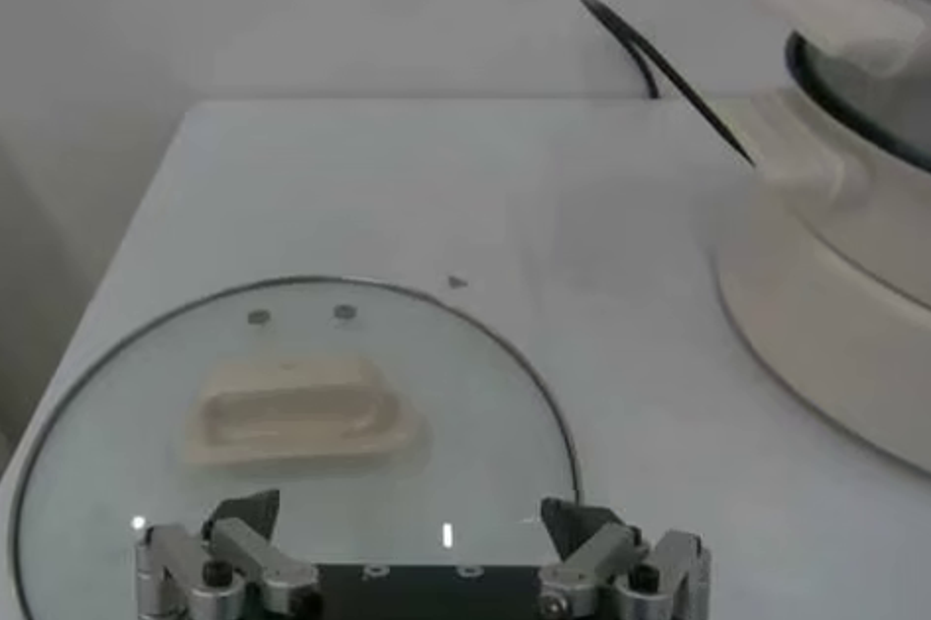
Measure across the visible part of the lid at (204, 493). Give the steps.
Real size ≈ 28.5 cm
Edge pixels: (14, 565), (532, 371)
Size in pixels = √((532 − 14)² + (565 − 371)²) = 553 px
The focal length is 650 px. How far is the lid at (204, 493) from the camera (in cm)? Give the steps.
Depth = focal length × real size / size in pixels = 650 × 28.5 / 553 = 33.5 cm
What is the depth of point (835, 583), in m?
0.294
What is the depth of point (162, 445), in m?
0.343
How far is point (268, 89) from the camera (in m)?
0.619
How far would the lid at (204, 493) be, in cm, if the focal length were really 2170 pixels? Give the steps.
Depth = focal length × real size / size in pixels = 2170 × 28.5 / 553 = 111.8 cm
